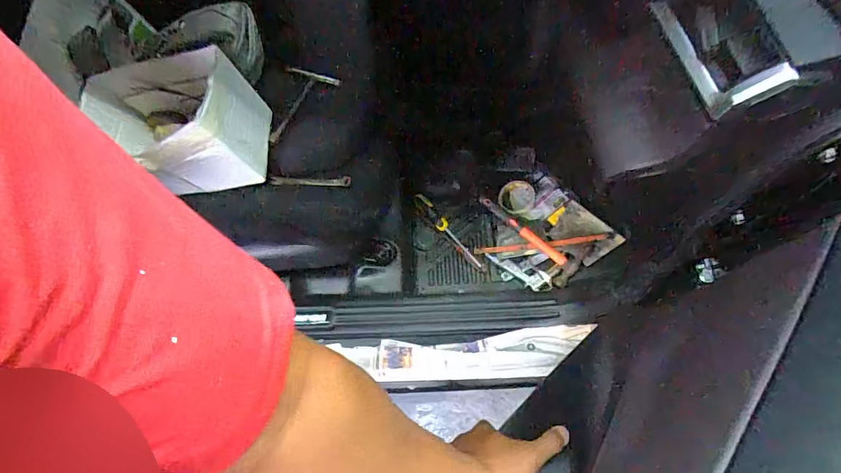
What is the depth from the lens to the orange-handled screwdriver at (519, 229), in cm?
104.9
